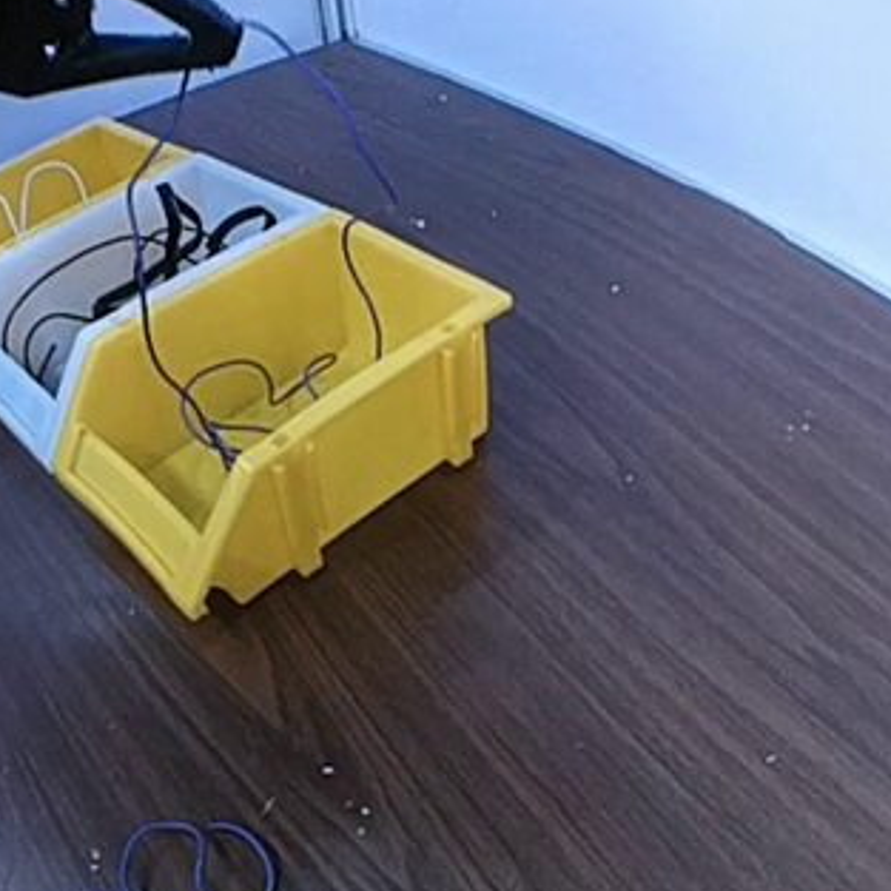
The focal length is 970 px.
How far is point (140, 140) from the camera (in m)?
0.545
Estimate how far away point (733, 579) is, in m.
0.375
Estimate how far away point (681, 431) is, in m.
0.434
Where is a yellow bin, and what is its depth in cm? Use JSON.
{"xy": [331, 456], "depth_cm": 37.3}
